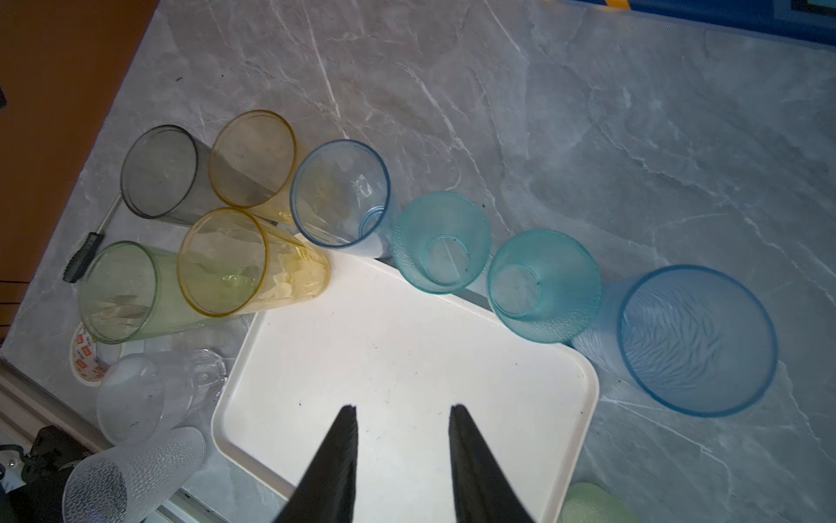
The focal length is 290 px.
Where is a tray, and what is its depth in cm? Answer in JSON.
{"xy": [407, 344], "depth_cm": 33.8}
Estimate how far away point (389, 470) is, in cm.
32.4
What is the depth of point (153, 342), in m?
0.402
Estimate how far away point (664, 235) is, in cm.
31.1
